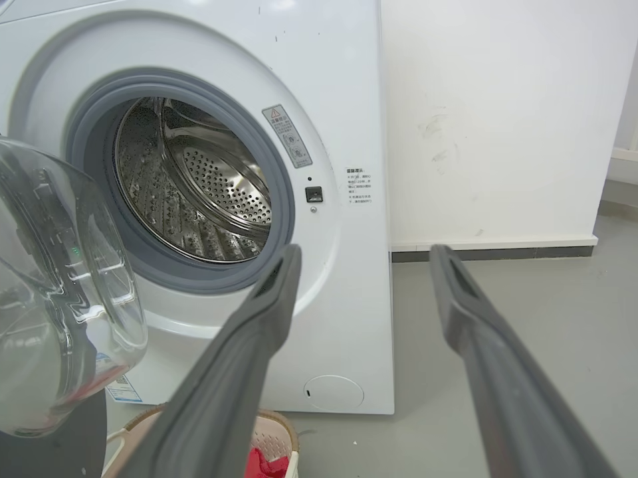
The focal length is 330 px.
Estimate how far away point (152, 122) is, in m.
0.758
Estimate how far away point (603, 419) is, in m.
0.616
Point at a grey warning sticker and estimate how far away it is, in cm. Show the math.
Position in the image: (274, 113)
Edge pixels: (271, 107), (306, 165)
Span in the image = √((306 − 271)² + (165 − 107)²) = 68 px
Actual span ≈ 8.2 cm
Depth = focal length × actual span ÷ span in the image = 330 × 8.2 ÷ 68 = 39.8 cm
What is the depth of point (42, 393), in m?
0.263
